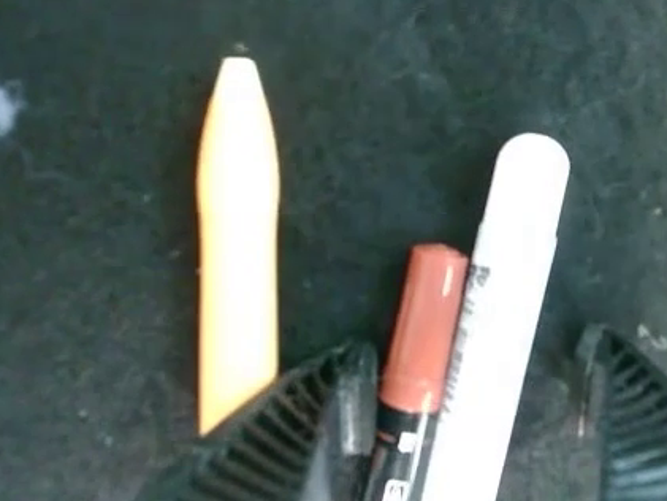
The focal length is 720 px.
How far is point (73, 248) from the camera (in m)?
0.123
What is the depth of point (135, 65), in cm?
12.0
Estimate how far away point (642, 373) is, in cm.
11.3
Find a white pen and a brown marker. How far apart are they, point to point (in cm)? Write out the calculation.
White pen: pixel (514, 244), depth ~ 12.8 cm
Brown marker: pixel (412, 384), depth ~ 13.0 cm
Gap in the image plane ~ 3.1 cm
Depth gap = 13.0 - 12.8 = 0.2 cm
Straight-line distance = sqrt(gap in the image plane**2 + depth gap**2) = sqrt(3.1**2 + 0.2**2) = 3.1 cm
